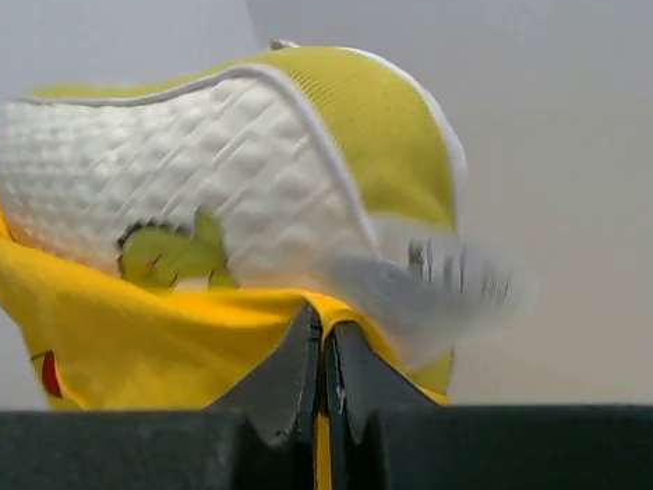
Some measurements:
depth from camera for pixel (335, 310)
[centimetres]
=> 13.5 cm
For this image, determine the depth of pixel (249, 225). [centimetres]
=> 14.9 cm
What's the depth to pixel (203, 126) in centimetres?
=> 15.3 cm
Could you check if pixel (578, 249) is closer to the camera than 100 cm?
=> yep
Which has more distance from the camera: pixel (525, 482) or pixel (288, 318)?
=> pixel (288, 318)
how far is pixel (335, 310) from pixel (578, 249) in real life
[centimetres]
=> 51.8 cm
Find the real distance, not the image one, between pixel (578, 291) and pixel (288, 318). [centimetres]
=> 54.8 cm
